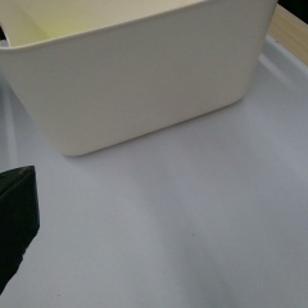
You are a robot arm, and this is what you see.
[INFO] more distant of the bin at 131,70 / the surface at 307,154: surface at 307,154
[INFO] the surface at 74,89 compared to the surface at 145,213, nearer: surface at 74,89
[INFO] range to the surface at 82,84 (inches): 8.7
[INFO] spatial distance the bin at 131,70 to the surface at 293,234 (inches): 7.9
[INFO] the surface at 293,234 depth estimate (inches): 9.9
